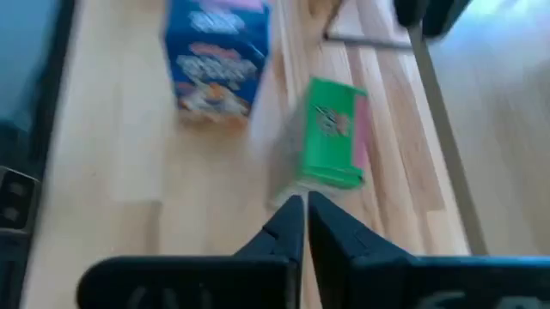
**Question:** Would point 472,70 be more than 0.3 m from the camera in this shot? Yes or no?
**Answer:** no

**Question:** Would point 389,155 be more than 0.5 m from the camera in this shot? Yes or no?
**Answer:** no

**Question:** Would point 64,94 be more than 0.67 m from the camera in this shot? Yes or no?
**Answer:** no

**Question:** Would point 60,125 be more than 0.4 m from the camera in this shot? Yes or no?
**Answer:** no

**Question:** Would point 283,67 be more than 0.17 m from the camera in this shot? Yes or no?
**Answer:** yes

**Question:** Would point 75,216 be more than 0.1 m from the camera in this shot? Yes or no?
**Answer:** yes

